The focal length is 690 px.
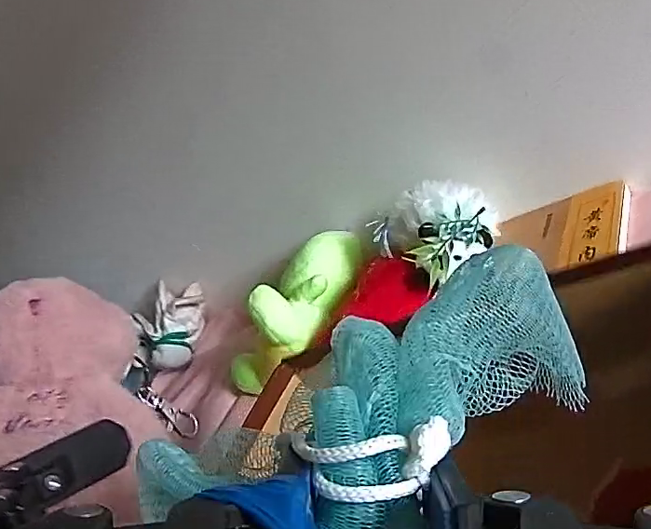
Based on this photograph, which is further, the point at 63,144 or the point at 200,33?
the point at 63,144

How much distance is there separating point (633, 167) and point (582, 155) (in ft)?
0.160

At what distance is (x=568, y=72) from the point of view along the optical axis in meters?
0.559

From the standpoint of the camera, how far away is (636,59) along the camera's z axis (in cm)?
52.5

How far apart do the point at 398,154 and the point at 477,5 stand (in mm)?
177

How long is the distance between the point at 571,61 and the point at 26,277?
3.001 ft

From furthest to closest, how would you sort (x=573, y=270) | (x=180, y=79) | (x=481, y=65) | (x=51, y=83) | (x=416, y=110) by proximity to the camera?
1. (x=51, y=83)
2. (x=180, y=79)
3. (x=416, y=110)
4. (x=481, y=65)
5. (x=573, y=270)

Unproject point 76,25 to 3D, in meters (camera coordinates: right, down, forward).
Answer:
(-0.293, -0.279, 0.744)

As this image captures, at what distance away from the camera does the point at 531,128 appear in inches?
23.87

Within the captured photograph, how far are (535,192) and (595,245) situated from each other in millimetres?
113

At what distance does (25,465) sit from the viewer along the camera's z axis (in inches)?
7.54

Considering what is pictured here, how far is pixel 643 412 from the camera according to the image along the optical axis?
0.380 metres

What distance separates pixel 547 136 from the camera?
0.603 metres

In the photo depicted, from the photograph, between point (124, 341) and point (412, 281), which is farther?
point (412, 281)

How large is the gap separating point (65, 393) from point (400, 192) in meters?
0.513

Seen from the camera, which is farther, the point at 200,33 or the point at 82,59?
the point at 82,59

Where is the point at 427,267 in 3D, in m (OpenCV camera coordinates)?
(0.090, 0.003, 0.611)

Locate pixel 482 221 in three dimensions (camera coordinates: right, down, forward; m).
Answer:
(0.146, -0.041, 0.636)

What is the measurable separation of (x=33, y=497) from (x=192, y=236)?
703 millimetres

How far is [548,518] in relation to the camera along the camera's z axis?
0.280ft

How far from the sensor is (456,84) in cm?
61.1

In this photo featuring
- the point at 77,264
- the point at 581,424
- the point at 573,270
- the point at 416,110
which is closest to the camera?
the point at 573,270

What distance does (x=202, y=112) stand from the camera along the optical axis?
2.453ft
